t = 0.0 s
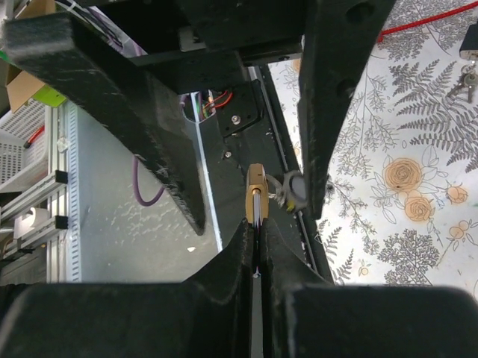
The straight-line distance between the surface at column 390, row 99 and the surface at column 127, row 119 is 13.6 inches.
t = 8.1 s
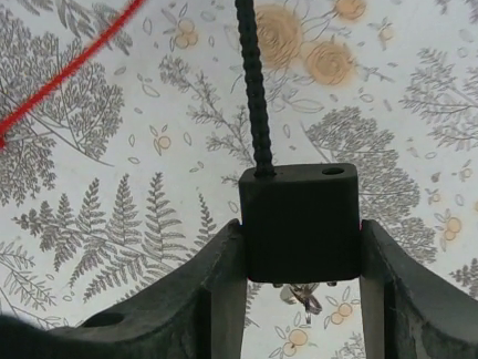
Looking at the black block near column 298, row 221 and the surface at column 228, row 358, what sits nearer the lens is the surface at column 228, row 358.
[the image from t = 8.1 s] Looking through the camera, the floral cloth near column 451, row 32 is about 11.9 inches away.
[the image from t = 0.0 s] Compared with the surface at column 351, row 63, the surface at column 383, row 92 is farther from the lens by 10.9 inches.
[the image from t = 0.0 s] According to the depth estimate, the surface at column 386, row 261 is 13.4 inches from the camera.
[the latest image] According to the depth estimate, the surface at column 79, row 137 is 11.9 inches from the camera.
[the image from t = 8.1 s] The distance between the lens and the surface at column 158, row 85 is 11.8 inches.
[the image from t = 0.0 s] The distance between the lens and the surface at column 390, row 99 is 14.8 inches.
